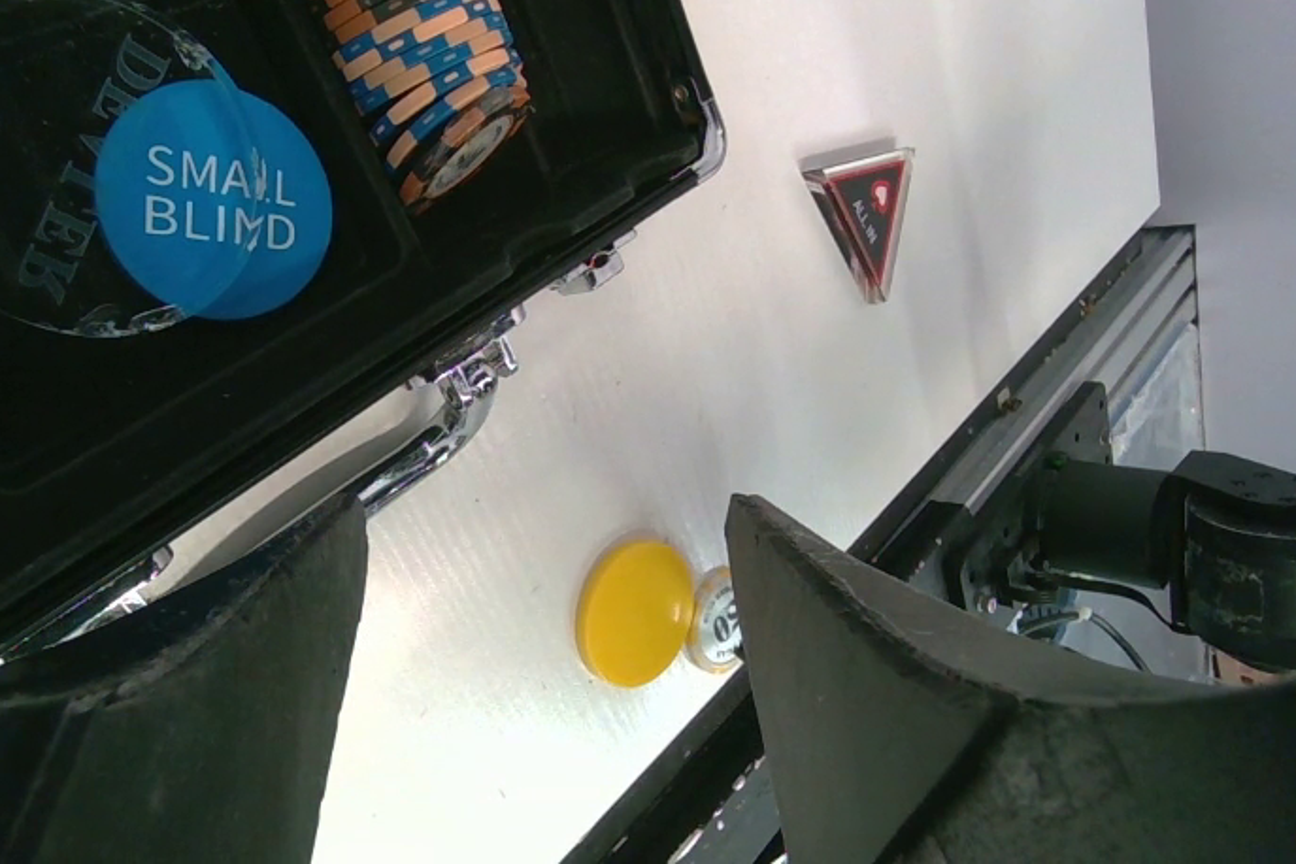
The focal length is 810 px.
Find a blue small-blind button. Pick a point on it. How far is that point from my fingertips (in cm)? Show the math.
Where the fingertips would meet: at (546, 511), depth ≈ 14.9 cm
Blue small-blind button: at (214, 200), depth ≈ 16.8 cm
Forward = object depth − fingertip depth = 16.8 − 14.9 = 1.9 cm
Right of the fingertips ≈ -6.9 cm
Down from the fingertips ≈ -6.2 cm
Distance = √(forward² + right² + down²) = √(1.9² + (-6.9)² + (-6.2)²) = 9.5 cm
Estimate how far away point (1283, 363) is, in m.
0.611
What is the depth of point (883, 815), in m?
0.080
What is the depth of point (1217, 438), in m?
0.670
